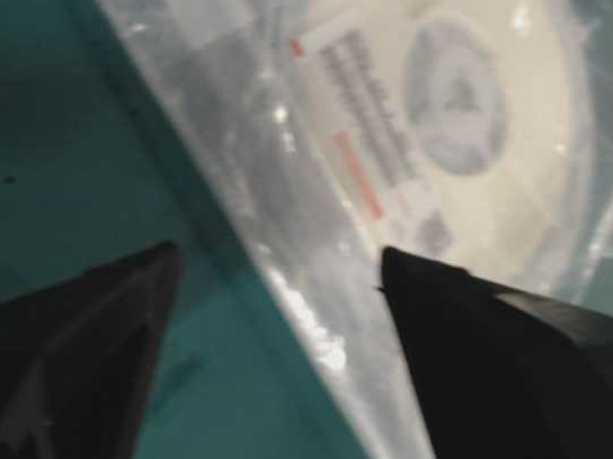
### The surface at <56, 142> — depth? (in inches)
6.2in

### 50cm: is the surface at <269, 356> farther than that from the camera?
no

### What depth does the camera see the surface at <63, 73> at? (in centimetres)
15.9cm

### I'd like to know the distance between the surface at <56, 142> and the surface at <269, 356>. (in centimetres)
8.5cm

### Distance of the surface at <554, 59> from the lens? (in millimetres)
287mm

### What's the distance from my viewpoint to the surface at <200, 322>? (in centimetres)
18.9cm

